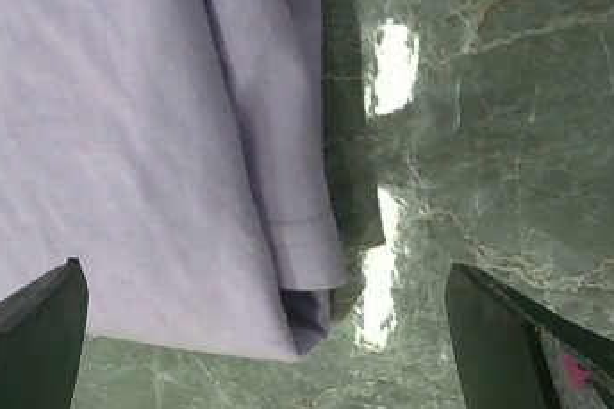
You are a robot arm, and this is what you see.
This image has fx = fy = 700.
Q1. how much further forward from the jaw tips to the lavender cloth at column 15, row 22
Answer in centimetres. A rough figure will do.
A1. 8

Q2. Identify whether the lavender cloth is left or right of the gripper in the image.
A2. left

